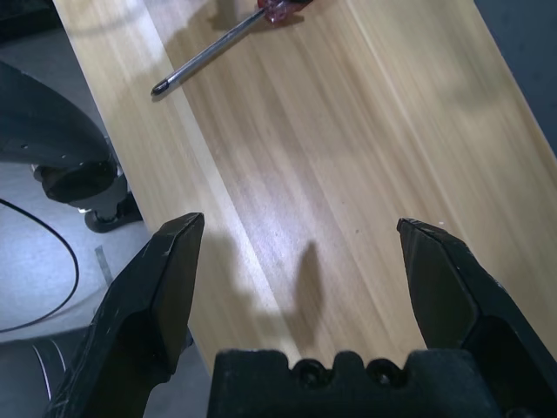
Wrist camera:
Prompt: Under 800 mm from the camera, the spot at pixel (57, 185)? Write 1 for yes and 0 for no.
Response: 1

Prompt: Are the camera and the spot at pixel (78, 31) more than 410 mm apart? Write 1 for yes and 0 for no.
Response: 0

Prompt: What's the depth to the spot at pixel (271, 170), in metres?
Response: 0.227

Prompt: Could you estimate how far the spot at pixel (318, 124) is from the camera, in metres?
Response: 0.236

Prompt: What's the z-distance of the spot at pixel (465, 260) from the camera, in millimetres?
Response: 92

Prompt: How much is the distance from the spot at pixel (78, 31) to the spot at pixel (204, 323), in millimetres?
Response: 207

